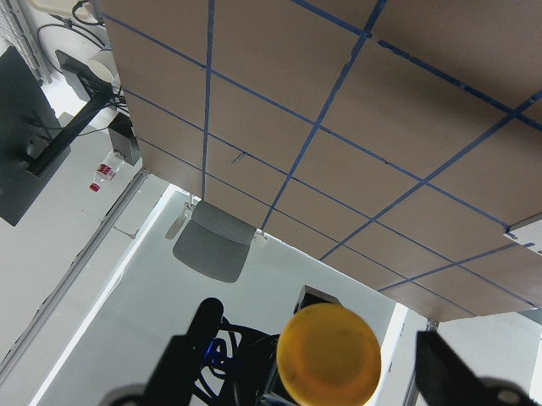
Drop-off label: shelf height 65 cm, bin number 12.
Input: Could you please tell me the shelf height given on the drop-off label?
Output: The shelf height on the label is 65 cm.
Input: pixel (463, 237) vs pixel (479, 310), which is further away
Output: It's pixel (479, 310).
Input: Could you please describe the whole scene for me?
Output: A brown area divided by blue lines fills much of the upper part of the view, next to a pale surface with a flat grey object on it. A blurry orange object and dark gripper parts are in the foreground. On the left there are a dark panel, some cables and a clear bottle with a red label.
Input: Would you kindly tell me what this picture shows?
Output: It shows a tilted view of a white surface beside a brown area marked with a grid of blue lines, with a rounded orange object in the foreground.
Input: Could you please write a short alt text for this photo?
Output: A tilted close-up view of a robot workspace with an orange round object near the gripper.
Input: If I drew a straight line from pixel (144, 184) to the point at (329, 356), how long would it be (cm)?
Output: Approximately 134.2 cm.
